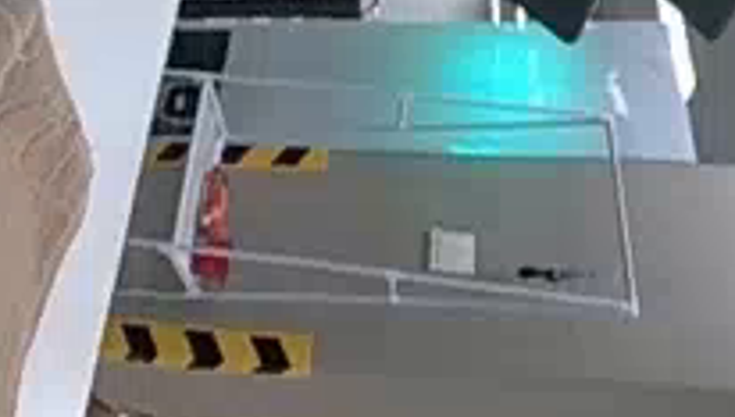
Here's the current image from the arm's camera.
In the real scene, the spot at pixel (151, 308) and the spot at pixel (586, 404) are separated by 1.22 metres, point to point.
The camera sees the spot at pixel (426, 415) at a depth of 2.42 metres.
Measured from the camera, the spot at pixel (180, 229) is 1.90 metres away.
